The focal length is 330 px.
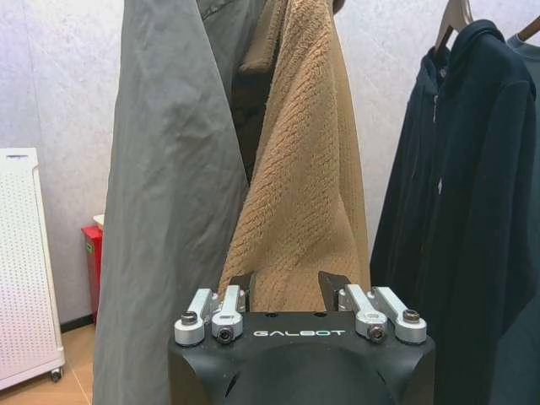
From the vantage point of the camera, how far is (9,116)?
158.7 centimetres

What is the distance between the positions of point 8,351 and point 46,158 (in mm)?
927

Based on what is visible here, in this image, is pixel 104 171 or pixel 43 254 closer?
pixel 43 254

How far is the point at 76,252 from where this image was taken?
1.88 metres

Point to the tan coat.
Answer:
(300, 193)

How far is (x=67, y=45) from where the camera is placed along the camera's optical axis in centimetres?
170.4

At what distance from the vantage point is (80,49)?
5.721 feet

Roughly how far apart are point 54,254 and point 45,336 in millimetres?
454

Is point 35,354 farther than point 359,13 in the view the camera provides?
No

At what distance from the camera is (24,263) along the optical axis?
4.605 feet

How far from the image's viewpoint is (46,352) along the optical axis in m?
1.54

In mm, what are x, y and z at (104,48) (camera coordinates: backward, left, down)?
(-1822, 929, -878)

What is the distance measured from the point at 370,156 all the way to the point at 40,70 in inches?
71.96

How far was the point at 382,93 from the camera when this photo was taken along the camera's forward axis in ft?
6.23

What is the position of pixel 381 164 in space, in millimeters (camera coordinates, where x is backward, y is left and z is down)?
(-1965, -649, -249)

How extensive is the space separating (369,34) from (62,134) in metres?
1.79

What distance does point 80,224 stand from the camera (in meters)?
1.87

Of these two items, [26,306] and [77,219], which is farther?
[77,219]
